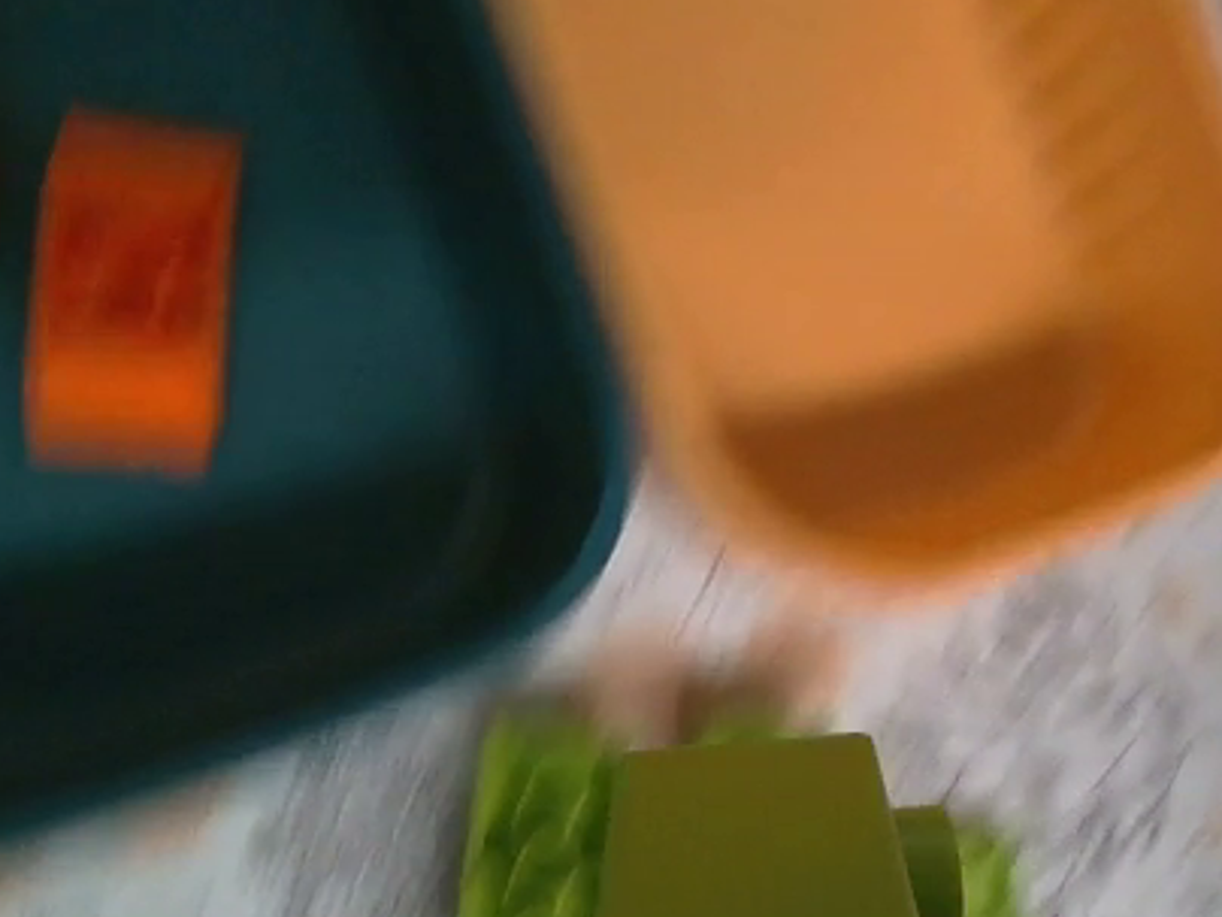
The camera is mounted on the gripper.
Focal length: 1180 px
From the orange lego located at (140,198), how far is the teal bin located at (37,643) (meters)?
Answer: 0.091 m
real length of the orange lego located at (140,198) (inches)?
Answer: 2.9 in
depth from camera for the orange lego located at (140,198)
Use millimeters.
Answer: 232 mm
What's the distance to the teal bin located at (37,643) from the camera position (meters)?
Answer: 0.235 m
